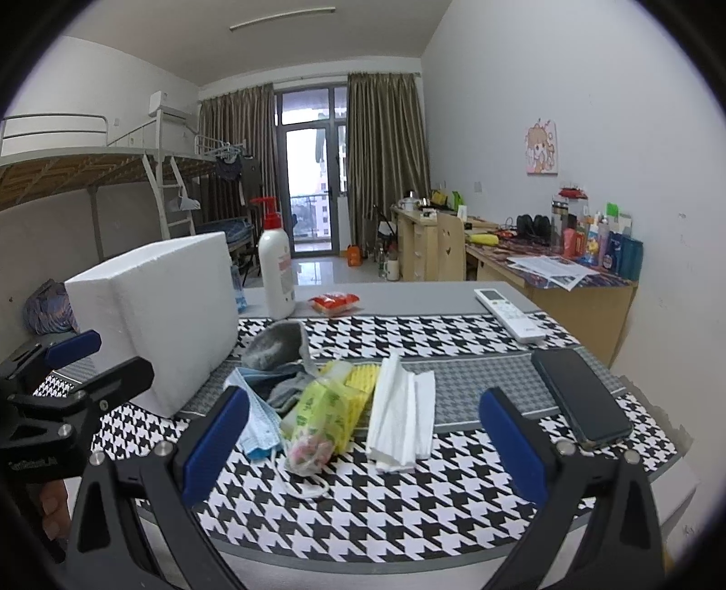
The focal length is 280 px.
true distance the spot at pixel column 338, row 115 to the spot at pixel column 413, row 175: 1411 mm.
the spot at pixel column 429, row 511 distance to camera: 154 mm.
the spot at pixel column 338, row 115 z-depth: 3275 mm.
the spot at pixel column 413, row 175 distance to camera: 3452 mm.
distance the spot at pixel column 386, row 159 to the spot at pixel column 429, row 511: 3888 mm.
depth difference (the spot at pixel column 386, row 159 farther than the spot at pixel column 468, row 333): 2984 mm.
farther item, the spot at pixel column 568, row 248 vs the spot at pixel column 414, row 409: The spot at pixel column 568, row 248.
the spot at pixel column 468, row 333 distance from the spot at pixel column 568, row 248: 860 mm.
